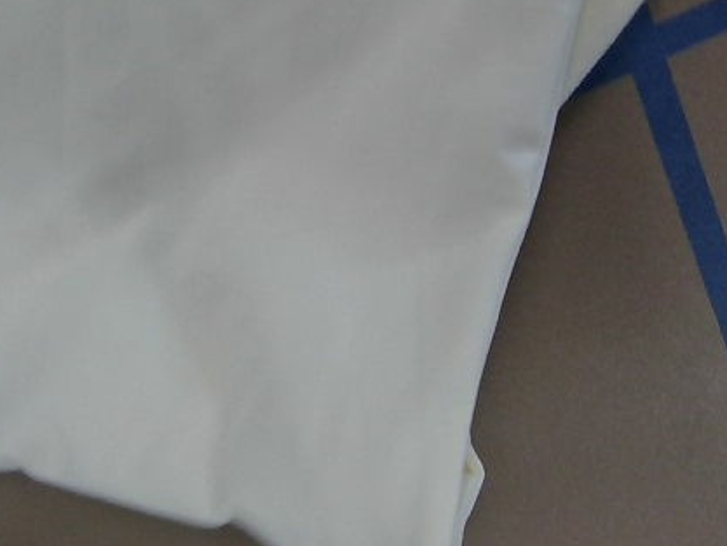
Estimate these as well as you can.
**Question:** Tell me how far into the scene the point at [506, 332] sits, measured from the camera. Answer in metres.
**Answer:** About 0.256 metres from the camera.

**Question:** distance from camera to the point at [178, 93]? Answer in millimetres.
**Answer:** Maybe 238 millimetres.

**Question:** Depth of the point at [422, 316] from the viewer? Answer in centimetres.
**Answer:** About 25.0 centimetres from the camera.

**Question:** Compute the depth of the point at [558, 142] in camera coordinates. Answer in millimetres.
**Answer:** Depth: 240 millimetres.

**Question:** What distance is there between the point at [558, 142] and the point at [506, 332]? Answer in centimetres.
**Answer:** Straight line: 6.0 centimetres.

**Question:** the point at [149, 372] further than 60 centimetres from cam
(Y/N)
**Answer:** N

